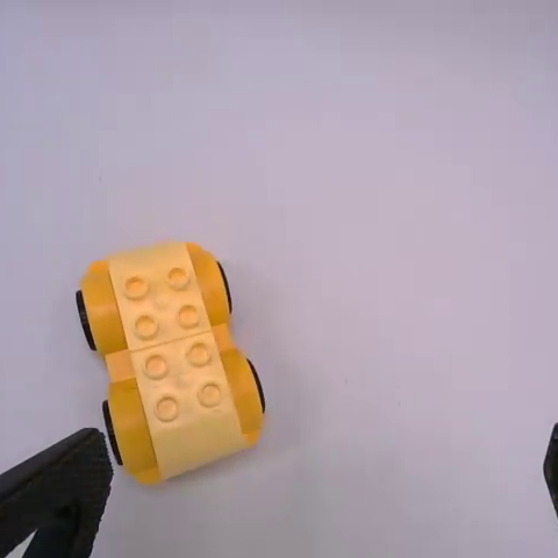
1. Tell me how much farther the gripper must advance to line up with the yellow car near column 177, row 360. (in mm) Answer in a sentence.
Projected onto the approach axis, the distance from the fingertips to the yellow car near column 177, row 360 comes to 72 mm.
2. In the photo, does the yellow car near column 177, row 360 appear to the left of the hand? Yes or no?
Yes.
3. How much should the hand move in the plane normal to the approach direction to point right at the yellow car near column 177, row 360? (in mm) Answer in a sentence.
To line the gripper up with the yellow car near column 177, row 360 in its own frame, it should move 56 mm to the left and 29 mm down.
